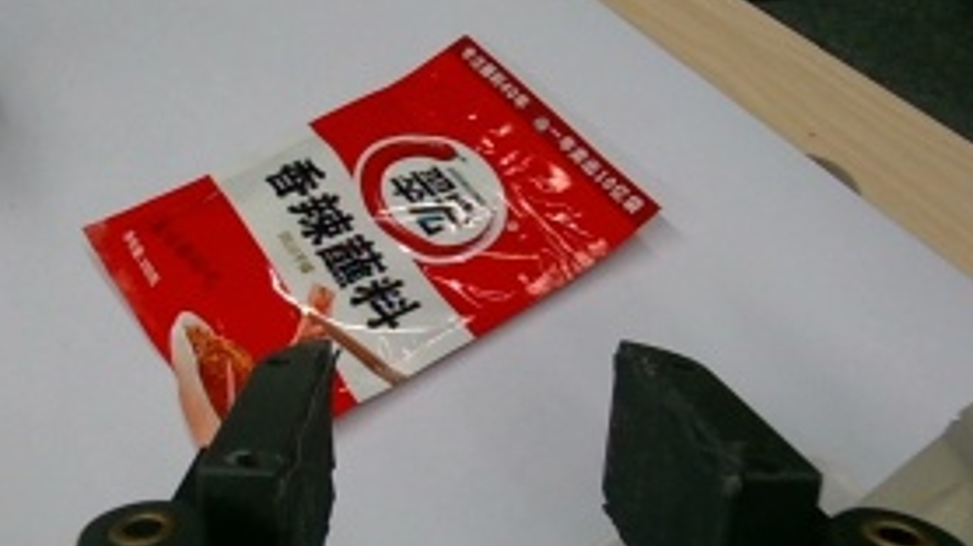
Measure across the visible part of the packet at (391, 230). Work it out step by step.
True span ~ 22.2 cm
Opposite edges: (158, 347), (578, 137)
Span in the image = sqrt((578 - 158)**2 + (347 - 137)**2) = 470 px
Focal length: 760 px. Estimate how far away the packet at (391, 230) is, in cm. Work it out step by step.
Distance = focal length * true span / span in the image = 760 * 22.2 / 470 = 35.9 cm
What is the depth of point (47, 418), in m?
0.339
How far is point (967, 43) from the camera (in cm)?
129.0
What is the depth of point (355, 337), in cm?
32.9
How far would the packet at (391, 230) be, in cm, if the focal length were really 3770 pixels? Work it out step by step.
Distance = focal length * true span / span in the image = 3770 * 22.2 / 470 = 178.1 cm
